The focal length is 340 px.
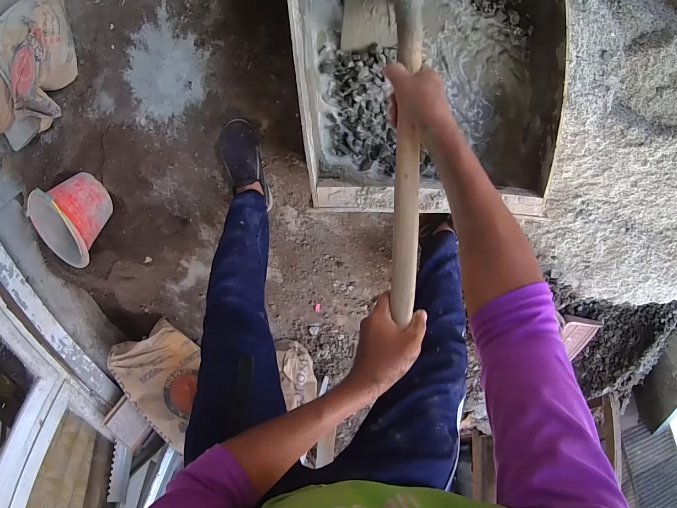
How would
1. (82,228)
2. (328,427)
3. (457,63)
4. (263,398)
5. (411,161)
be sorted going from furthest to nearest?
(82,228) → (457,63) → (263,398) → (411,161) → (328,427)

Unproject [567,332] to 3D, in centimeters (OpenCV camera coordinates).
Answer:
(94.0, 29.2, 112.0)

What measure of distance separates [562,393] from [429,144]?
0.31 meters

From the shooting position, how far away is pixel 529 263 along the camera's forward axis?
321mm

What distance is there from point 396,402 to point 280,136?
0.67m

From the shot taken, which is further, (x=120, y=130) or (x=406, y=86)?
(x=120, y=130)

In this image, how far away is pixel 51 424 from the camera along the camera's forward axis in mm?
779

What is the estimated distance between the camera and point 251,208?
0.79 metres

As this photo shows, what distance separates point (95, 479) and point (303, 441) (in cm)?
136.2

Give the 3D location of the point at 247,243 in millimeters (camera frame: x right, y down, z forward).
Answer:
(-197, -25, 721)

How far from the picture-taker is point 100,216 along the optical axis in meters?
0.84

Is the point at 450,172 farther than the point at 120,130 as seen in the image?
No

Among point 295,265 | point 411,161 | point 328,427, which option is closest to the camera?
point 328,427

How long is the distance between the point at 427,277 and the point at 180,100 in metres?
0.80

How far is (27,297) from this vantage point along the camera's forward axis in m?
0.80

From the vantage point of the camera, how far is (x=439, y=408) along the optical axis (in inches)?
21.31

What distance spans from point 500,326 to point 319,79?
565 mm

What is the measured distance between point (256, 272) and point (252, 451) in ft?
1.36

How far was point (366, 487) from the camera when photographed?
252 millimetres

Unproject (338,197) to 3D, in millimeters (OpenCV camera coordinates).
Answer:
(0, -101, 605)

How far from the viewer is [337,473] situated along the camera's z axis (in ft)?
1.50

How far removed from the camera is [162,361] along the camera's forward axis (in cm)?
117.7

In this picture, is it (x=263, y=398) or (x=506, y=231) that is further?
(x=263, y=398)
